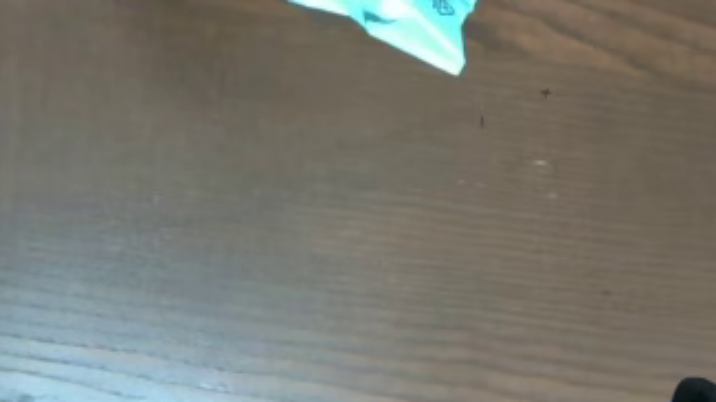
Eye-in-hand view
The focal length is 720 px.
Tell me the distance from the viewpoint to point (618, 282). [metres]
0.382 metres from the camera.
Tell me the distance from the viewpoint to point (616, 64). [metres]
0.377 metres from the camera.
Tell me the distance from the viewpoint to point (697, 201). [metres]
0.393 metres from the camera.
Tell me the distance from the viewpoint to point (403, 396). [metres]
0.353 metres from the camera.
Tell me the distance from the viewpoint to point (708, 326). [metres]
0.398 metres from the camera.
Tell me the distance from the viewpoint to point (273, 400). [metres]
0.336 metres from the camera.
